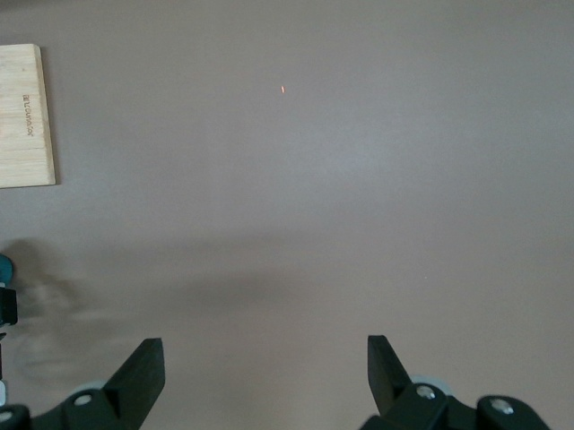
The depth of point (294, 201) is 61 centimetres.
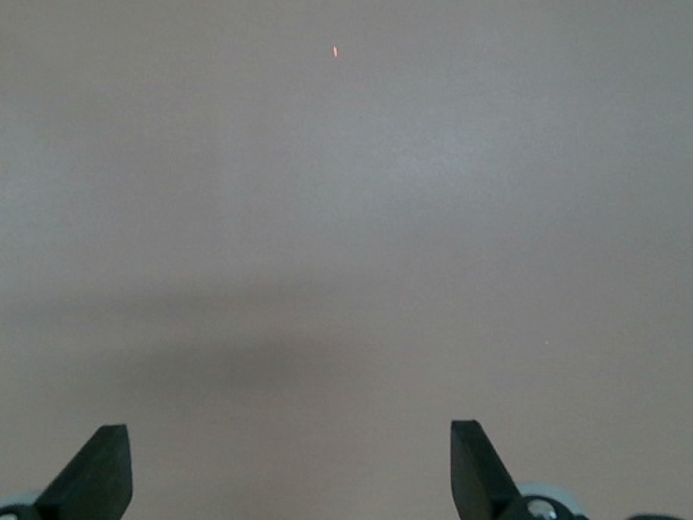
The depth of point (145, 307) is 63 centimetres.
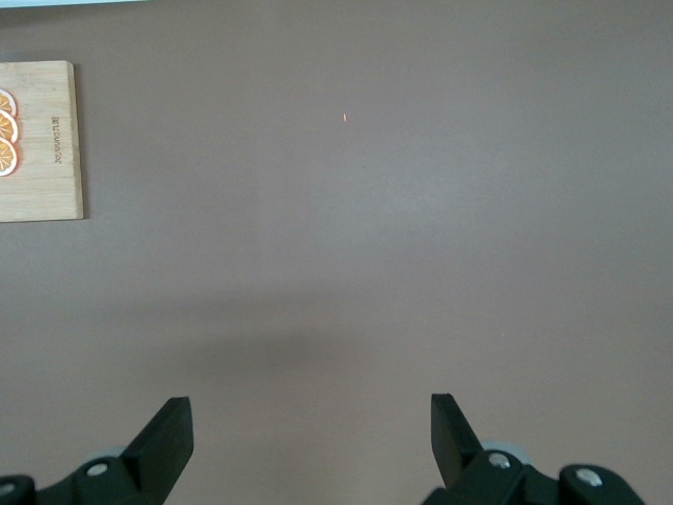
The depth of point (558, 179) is 61 centimetres.
